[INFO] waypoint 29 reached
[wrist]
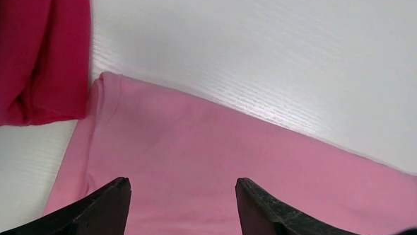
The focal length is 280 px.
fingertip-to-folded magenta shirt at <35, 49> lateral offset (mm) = left 89
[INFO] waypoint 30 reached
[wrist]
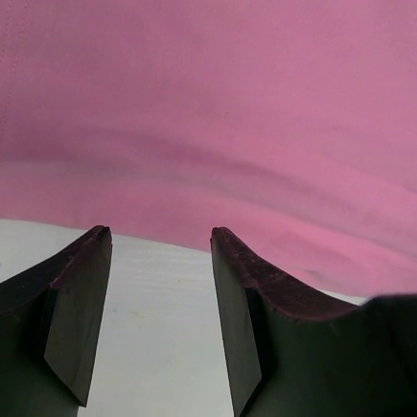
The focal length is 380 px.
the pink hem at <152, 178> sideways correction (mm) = left 7
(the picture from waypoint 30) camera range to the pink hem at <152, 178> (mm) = 217
